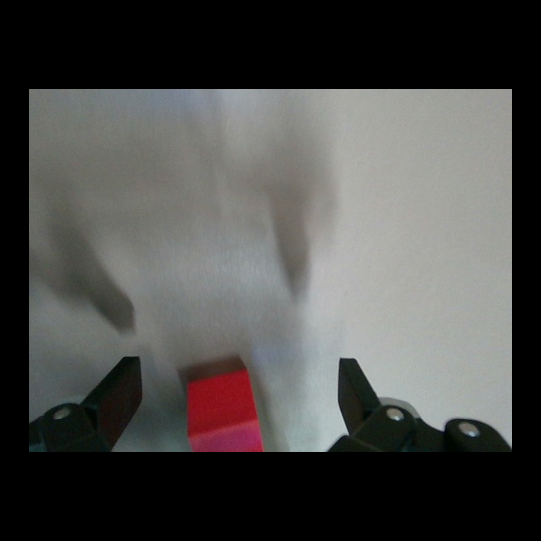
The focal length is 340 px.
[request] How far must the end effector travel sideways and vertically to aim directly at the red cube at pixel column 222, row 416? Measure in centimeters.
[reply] 0.8 cm left, then 1.4 cm down
